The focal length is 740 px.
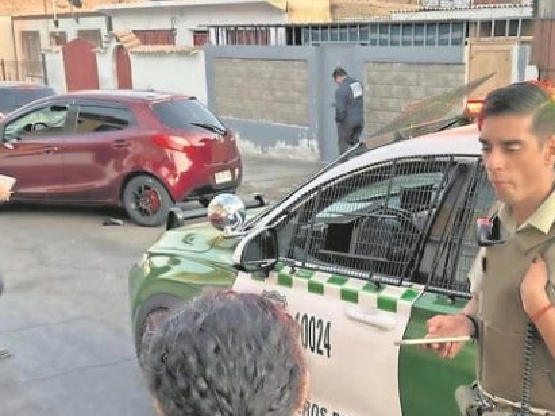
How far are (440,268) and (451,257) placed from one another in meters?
0.06

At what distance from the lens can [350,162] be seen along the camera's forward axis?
9.97 feet

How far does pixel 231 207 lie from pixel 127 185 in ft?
18.9

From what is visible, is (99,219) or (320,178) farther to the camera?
(99,219)

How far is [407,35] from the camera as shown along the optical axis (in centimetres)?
1326

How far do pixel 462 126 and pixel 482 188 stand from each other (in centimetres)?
48

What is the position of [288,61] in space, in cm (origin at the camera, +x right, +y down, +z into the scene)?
(22, -270, 1381)

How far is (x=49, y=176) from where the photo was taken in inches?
382

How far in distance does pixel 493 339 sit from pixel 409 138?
4.29 ft

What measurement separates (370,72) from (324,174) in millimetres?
9505

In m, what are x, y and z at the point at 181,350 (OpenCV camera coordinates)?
(-0.14, 0.21, 1.09)

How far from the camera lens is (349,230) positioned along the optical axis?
302cm

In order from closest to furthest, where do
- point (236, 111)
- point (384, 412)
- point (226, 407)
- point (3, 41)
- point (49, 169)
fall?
1. point (226, 407)
2. point (384, 412)
3. point (49, 169)
4. point (236, 111)
5. point (3, 41)

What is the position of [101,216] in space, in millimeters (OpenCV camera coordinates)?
(-2235, 121, 9857)

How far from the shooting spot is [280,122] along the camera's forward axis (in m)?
14.3

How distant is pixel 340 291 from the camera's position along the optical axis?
9.29 ft

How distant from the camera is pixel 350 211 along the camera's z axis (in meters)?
3.05

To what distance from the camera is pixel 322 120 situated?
13.3 m

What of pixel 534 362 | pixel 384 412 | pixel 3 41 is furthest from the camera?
pixel 3 41

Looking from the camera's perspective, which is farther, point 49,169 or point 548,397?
point 49,169

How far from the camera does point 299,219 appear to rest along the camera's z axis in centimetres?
321

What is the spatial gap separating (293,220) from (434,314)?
3.09 ft

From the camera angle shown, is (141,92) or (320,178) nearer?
(320,178)
